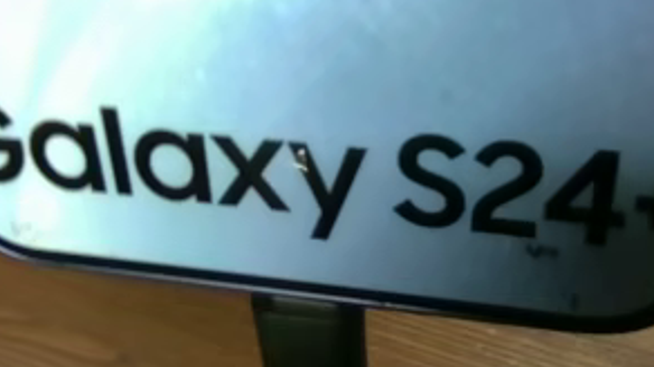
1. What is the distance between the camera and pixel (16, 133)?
7.1 cm
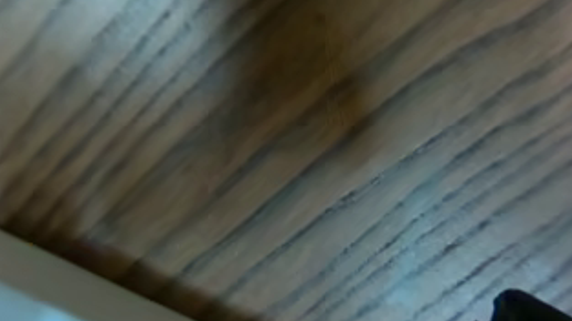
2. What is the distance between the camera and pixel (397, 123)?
13.0 cm
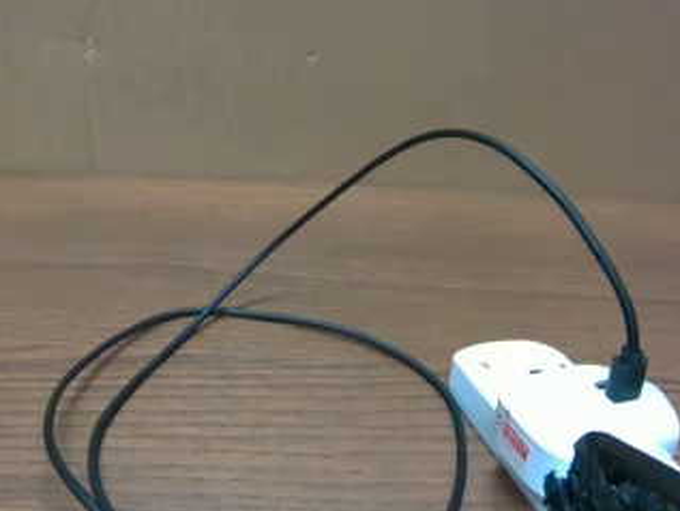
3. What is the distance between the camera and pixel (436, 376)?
40.8 cm
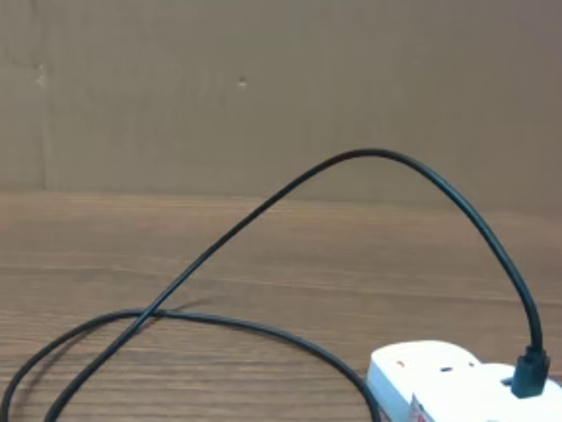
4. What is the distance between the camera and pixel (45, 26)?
55.8 cm
